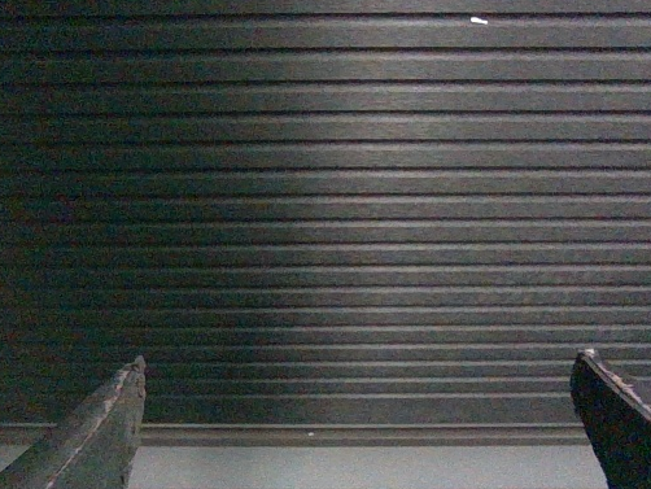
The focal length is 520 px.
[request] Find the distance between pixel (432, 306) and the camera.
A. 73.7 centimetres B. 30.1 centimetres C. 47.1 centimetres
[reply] C
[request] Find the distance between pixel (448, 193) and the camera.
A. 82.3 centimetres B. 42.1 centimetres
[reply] B
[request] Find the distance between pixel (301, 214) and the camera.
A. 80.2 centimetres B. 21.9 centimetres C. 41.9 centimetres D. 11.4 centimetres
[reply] C
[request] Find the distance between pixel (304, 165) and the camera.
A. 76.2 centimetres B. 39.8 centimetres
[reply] B
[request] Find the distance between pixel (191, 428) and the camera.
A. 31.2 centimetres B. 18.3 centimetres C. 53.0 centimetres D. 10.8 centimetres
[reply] C
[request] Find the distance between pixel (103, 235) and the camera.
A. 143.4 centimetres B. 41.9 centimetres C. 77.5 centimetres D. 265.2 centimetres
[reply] B
